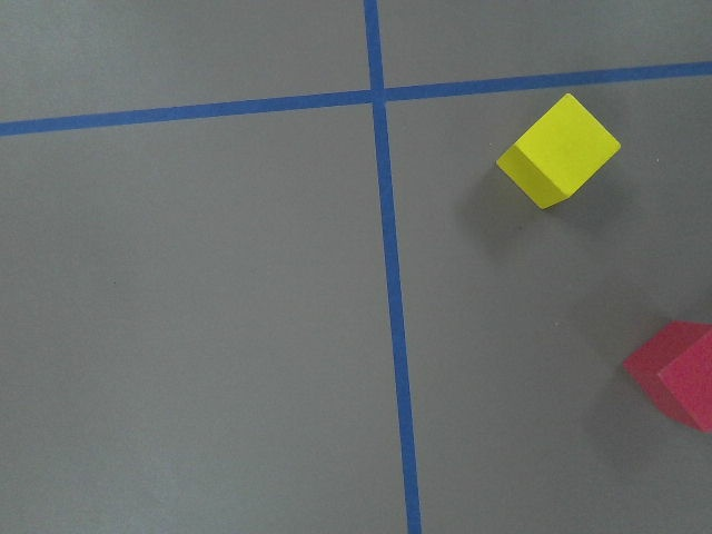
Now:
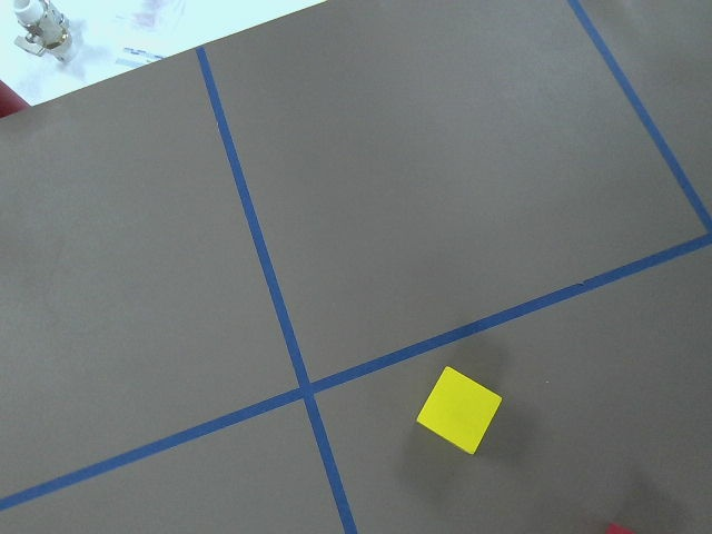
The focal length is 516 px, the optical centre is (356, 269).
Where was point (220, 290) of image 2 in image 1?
out of view
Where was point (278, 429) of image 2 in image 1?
[335, 130]
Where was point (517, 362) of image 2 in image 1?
[631, 129]
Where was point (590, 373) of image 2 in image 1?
[707, 163]
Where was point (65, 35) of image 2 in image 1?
out of view
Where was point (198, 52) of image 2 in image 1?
out of view
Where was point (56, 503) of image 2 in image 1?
[60, 144]
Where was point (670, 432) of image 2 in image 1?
out of view
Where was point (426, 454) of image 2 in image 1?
[496, 200]
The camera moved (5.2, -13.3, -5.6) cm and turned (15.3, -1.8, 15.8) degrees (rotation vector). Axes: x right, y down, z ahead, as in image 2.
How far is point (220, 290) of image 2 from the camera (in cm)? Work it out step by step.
Match in image 1: out of view, so can't triangulate
Estimated depth ≈ 49.0 cm
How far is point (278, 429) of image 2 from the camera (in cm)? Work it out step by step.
Match in image 1: (335, 130)
Lens distortion: small
Without the rotation = (335, 130) rotated by (-15.3, 1.8, -15.8) degrees = (334, 278)
Parallax in y = 278 - 429 = -151 px
Pixels from centre = 278 - 269 = 9 px
Depth = (focal length × move down - pixels from centre × move ahead) / parallax = (516 × (-13.3) - 9 × (-5.6)) / (-151) = (-6862.8 - (-50.4)) / (-151) = -6812.4 / (-151) = 45.1 cm
